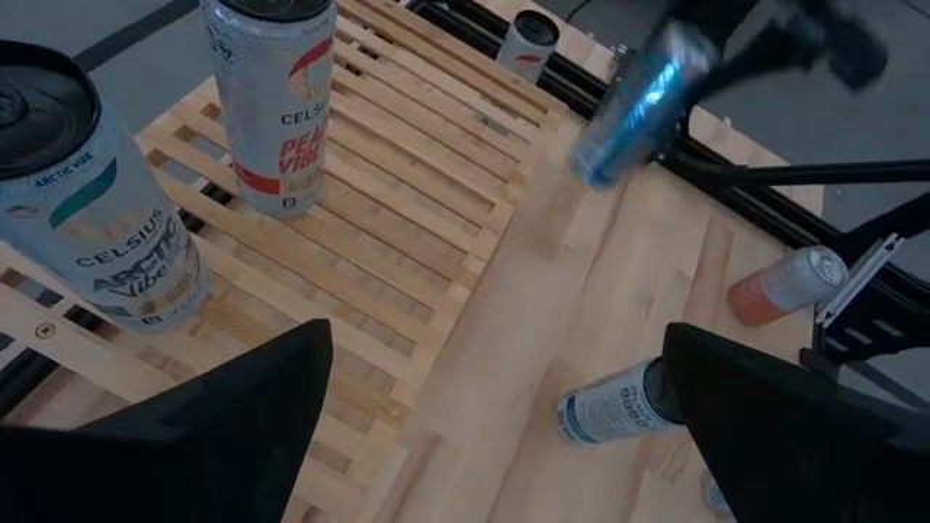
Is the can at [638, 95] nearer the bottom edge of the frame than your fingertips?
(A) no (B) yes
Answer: (A) no
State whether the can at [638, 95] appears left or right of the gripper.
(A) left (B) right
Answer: (B) right
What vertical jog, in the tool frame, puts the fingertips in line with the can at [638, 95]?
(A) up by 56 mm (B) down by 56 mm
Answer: (A) up by 56 mm
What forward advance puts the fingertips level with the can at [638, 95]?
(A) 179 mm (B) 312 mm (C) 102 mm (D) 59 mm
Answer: (B) 312 mm
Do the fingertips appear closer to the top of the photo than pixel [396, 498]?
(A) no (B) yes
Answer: (B) yes
